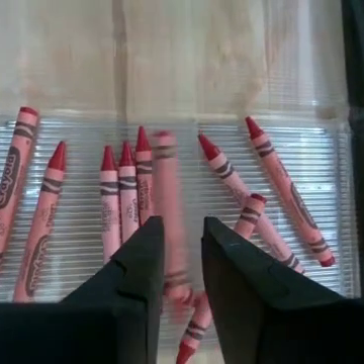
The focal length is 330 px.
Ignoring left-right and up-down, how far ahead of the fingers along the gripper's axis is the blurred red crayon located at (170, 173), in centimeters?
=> 7
